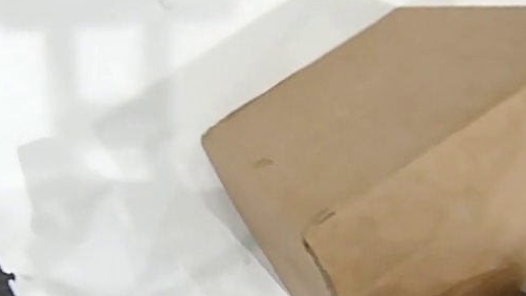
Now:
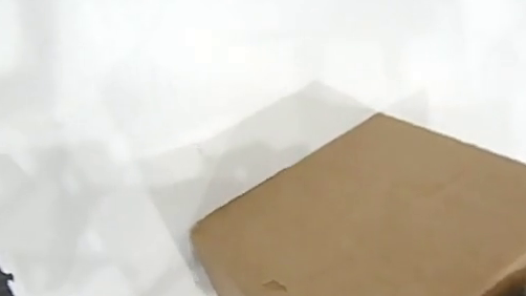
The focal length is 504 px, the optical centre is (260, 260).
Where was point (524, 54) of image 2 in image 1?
out of view
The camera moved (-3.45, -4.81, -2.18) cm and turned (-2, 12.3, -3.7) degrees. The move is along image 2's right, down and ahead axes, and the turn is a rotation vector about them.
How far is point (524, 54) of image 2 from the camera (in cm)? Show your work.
Match in image 1: out of view, so can't triangulate
Depth by eye ≈ 19.6 cm
